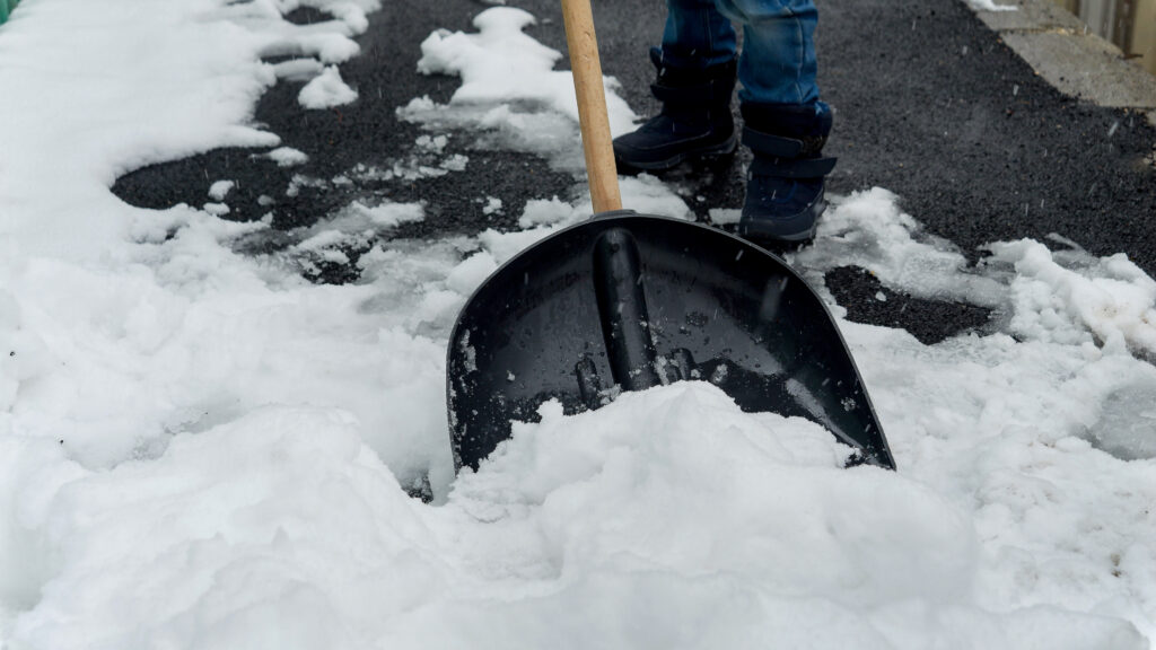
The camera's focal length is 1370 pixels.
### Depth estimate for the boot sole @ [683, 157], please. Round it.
2.4 meters

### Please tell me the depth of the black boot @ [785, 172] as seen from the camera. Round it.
2.1 meters

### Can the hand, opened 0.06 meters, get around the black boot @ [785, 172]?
nope

